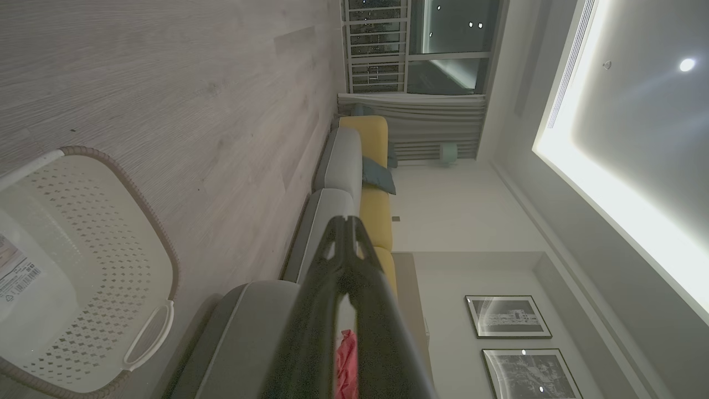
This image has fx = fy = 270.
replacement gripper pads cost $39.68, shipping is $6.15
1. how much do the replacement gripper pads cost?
$39.68
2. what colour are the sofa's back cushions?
They're yellow.
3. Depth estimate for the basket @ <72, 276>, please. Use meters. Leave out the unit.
0.42
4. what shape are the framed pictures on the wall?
They're rectangular.
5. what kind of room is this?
a living room
